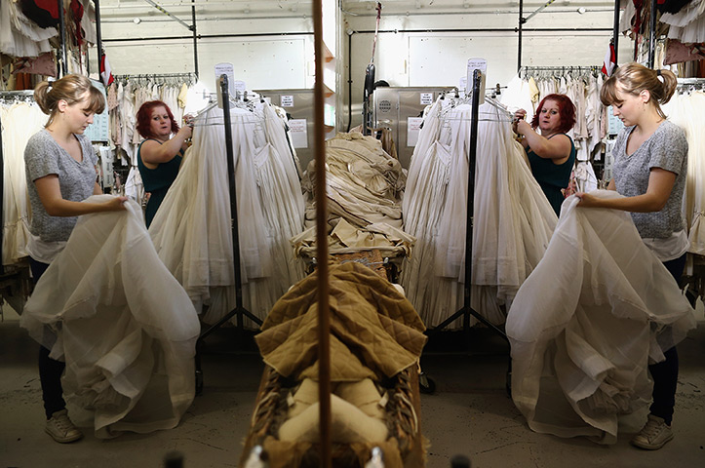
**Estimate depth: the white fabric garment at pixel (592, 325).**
~387 centimetres

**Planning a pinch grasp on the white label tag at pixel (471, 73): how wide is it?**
~11 centimetres

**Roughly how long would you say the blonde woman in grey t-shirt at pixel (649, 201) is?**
~185 centimetres

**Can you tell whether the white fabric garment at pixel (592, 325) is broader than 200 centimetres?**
no

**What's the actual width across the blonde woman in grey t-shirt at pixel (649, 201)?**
~50 centimetres

